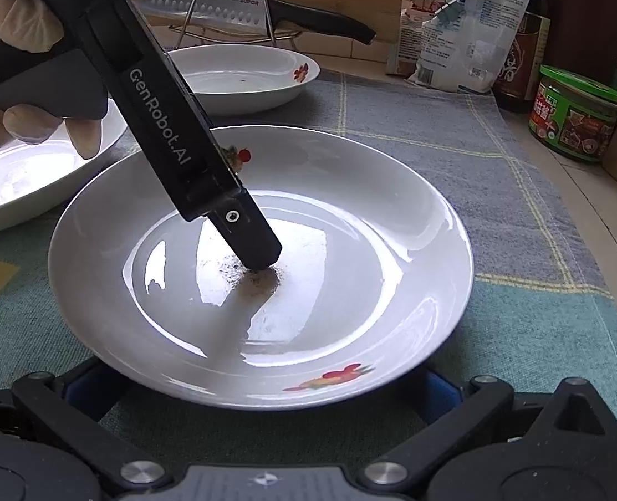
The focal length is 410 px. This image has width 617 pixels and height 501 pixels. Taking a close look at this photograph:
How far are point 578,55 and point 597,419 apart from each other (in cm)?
49.8

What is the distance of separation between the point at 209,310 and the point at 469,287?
0.10m

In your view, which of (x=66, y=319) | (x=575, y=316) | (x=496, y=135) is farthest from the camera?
(x=496, y=135)

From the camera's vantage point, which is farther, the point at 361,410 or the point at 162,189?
the point at 162,189

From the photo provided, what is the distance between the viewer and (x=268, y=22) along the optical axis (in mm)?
419

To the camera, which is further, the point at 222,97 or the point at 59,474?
the point at 222,97

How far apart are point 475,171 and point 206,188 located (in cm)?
23.3

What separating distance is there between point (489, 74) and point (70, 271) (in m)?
0.45

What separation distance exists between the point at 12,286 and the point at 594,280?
32.0cm

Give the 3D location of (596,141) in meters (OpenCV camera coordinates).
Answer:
(0.297, -0.110, 0.335)

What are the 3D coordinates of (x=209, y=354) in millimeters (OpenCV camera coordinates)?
(-36, 39, 147)

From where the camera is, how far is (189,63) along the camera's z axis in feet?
1.30

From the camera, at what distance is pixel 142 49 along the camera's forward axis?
0.11 metres

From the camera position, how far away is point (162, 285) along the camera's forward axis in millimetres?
171

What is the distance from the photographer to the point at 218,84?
383 millimetres

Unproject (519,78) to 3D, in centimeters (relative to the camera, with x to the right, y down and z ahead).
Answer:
(25.5, -20.2, 41.4)

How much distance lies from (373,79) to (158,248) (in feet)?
1.22

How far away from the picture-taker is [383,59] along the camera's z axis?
0.53 m

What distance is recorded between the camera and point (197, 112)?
0.13 metres

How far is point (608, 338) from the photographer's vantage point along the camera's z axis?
0.17 meters

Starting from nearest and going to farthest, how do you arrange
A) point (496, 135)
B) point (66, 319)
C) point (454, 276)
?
1. point (66, 319)
2. point (454, 276)
3. point (496, 135)

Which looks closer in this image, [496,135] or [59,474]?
[59,474]

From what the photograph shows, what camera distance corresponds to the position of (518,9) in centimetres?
36.0
